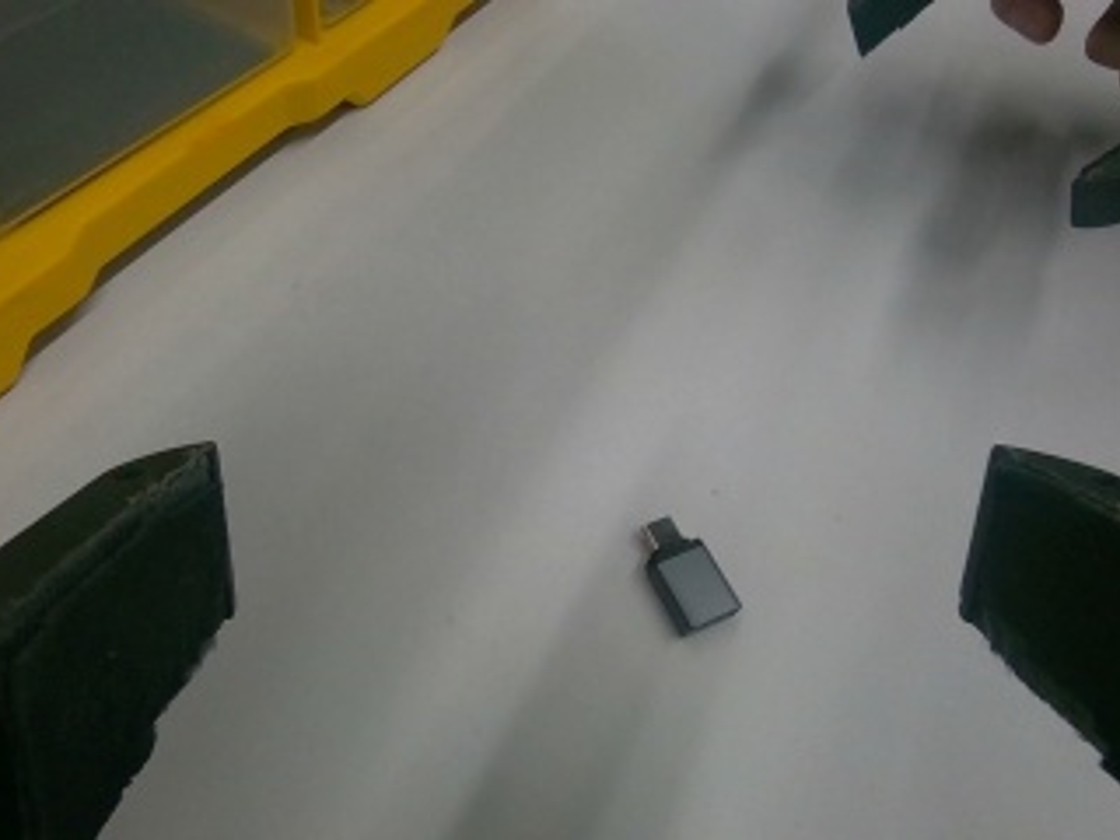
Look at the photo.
true width of the small dark adapter at (x=684, y=575): 0.6 inches
the small dark adapter at (x=684, y=575) major axis length: 1.0 inches
the small dark adapter at (x=684, y=575) depth (from camera): 6.7 inches
